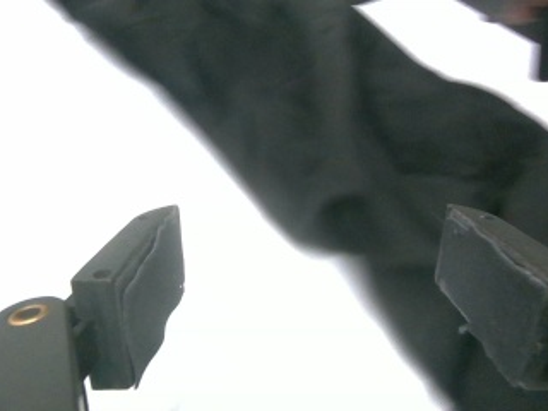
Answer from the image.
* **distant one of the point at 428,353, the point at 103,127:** The point at 103,127
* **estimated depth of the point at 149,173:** 18.7 cm
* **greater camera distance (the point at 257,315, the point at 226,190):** The point at 226,190
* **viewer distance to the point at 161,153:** 19.6 cm
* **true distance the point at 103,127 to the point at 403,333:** 18.3 cm
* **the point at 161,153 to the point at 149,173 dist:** 1.5 cm
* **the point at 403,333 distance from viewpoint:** 17.1 cm
